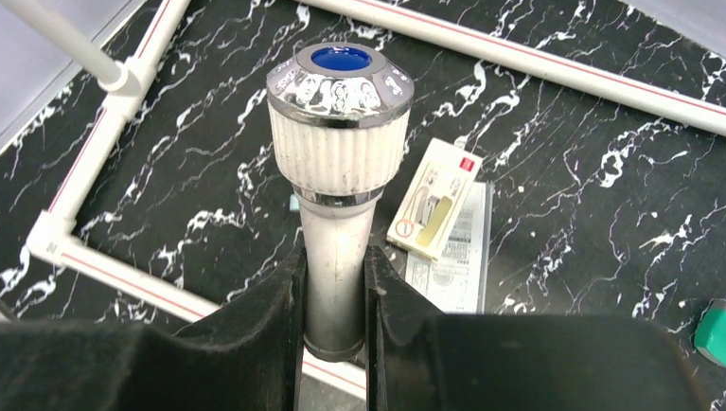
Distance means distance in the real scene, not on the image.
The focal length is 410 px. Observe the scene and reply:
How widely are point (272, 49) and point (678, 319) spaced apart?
0.52 metres

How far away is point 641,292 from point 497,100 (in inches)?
9.60

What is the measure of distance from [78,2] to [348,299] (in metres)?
0.59

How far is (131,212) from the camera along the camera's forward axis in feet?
1.49

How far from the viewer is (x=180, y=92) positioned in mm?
479

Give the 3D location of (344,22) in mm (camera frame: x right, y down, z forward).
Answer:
(-23, -217, 485)

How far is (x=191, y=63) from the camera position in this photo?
0.49 meters

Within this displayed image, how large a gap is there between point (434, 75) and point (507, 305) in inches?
10.28

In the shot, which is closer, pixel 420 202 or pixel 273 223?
pixel 420 202

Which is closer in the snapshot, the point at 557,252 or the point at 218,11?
the point at 557,252

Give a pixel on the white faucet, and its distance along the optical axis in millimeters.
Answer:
(340, 155), 96 millimeters

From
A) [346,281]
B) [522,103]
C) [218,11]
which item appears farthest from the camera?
[218,11]

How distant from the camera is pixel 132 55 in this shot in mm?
492

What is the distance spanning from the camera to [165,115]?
475 millimetres

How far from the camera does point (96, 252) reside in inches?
16.86

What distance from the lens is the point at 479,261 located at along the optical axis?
41.5 centimetres

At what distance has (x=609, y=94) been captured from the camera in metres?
0.43

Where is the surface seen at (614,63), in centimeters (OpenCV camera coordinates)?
(28.0, -15.8, 45.6)
